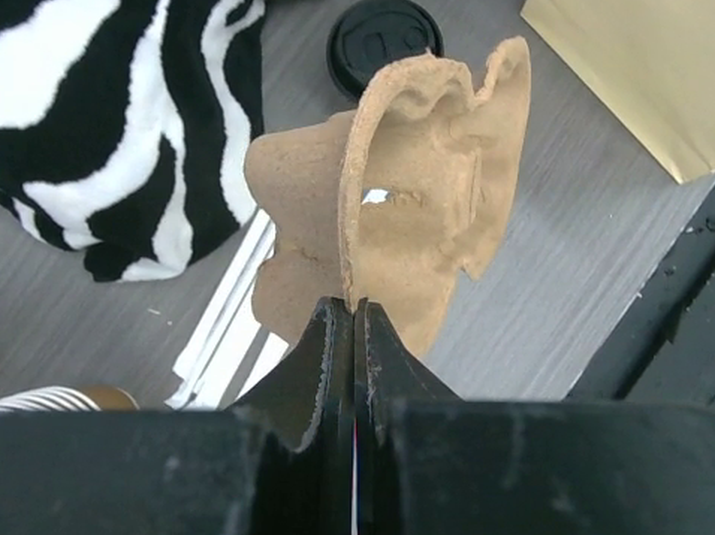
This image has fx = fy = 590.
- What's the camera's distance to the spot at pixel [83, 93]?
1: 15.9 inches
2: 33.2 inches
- 1
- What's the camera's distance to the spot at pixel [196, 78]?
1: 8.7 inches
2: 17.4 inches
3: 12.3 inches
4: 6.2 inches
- 2
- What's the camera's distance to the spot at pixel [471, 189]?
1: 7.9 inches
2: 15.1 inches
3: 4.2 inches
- 1
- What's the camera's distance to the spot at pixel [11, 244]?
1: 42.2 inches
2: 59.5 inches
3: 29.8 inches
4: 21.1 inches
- 4
